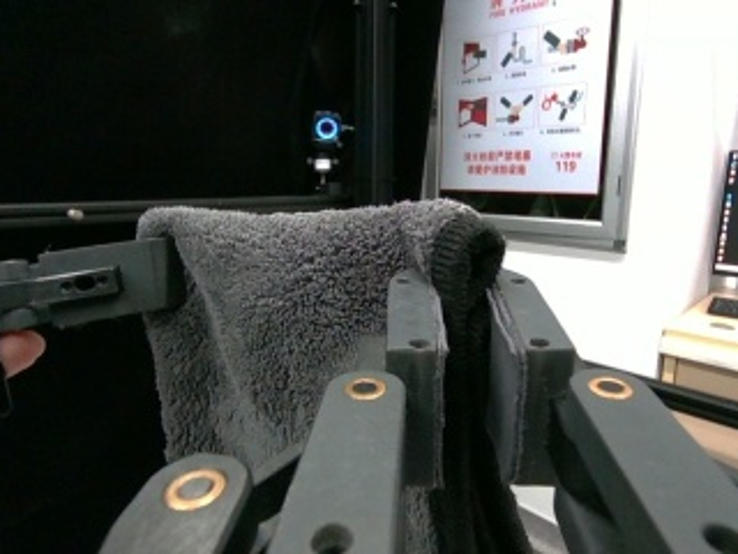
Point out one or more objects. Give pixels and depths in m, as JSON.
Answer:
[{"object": "cloth", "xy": [460, 347], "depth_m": 0.093}]

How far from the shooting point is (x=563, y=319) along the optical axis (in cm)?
131.5

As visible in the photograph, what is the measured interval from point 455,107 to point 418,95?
15.9 cm

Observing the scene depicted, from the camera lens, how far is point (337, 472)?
54mm

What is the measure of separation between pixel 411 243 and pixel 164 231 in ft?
0.362

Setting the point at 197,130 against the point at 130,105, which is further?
the point at 197,130

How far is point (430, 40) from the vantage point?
4.296 ft

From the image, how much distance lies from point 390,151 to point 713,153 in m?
0.879

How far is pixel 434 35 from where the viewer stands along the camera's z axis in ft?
4.273

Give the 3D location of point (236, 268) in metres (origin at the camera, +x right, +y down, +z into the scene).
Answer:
(-0.043, -0.003, 0.167)

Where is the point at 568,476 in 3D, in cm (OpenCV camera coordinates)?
(2.9, 2.9, 7.0)

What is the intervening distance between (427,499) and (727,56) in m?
1.686

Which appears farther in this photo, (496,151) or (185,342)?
(496,151)

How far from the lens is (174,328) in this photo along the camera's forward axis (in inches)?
7.36

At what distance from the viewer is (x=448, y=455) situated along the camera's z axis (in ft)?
0.297

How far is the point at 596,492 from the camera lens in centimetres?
6.4

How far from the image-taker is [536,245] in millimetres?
1349

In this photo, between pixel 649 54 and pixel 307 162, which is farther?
pixel 307 162
